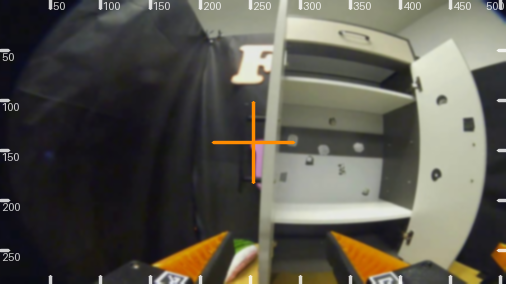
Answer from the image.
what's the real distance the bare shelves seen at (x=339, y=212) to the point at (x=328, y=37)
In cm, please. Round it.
approx 17 cm
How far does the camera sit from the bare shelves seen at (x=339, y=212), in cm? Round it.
Depth: 13 cm.
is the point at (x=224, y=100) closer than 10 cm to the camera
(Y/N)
N
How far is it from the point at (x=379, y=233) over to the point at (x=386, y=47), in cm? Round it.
Straight line: 22 cm.
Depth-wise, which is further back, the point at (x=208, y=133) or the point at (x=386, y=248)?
That's the point at (x=208, y=133).
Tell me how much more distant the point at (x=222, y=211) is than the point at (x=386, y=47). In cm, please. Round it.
by 10 cm
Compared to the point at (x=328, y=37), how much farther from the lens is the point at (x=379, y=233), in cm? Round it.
3 cm behind.
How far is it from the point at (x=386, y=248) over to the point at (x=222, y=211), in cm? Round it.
It comes to 19 cm.
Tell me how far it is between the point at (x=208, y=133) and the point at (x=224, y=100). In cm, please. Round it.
About 5 cm, straight-line.
